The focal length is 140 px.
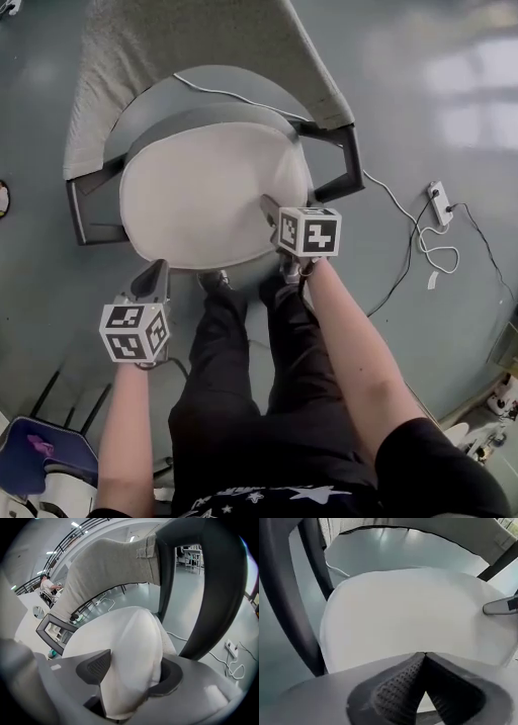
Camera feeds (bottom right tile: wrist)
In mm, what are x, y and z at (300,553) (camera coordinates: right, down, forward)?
(-679, -456, 892)

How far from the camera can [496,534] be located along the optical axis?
24.5 cm

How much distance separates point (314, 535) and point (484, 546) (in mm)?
417

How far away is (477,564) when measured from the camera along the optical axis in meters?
1.309

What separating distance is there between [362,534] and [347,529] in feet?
3.764

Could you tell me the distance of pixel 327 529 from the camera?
0.589 ft

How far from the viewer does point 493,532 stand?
24.7 cm

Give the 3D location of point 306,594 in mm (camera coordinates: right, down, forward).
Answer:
(-473, -132, 748)

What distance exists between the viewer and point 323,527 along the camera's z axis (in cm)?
17.0

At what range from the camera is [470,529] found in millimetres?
281

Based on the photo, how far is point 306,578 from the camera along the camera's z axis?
0.798 m

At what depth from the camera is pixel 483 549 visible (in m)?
0.298

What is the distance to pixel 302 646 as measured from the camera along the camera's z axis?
6.34 inches

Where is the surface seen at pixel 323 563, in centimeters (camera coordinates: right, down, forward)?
(-11.5, -9.2, 21.8)

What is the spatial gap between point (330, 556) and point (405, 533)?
0.890m

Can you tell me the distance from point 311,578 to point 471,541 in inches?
34.94

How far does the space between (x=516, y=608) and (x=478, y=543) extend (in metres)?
0.238
